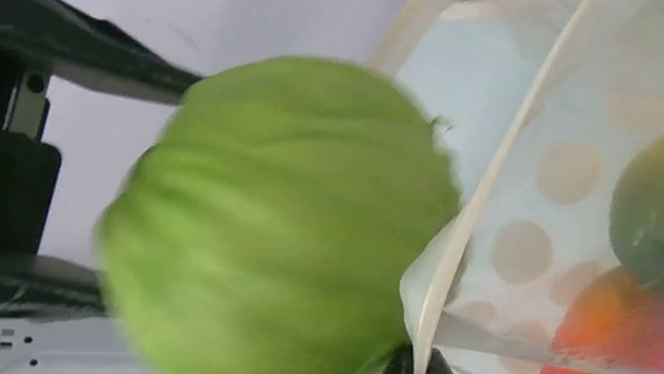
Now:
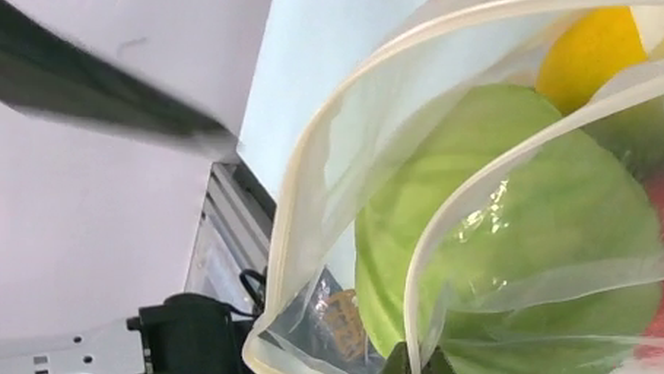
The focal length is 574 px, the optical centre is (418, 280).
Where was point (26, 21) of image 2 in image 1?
moved
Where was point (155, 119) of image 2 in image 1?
moved
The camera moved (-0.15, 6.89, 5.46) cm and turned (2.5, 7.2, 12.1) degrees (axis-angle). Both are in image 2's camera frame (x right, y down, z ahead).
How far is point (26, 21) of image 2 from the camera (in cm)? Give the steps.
Match in image 1: it moved, so can't triangulate
Depth ~ 12.0 cm
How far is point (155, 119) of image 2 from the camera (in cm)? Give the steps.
Match in image 1: it moved, so can't triangulate
Depth ~ 14.2 cm
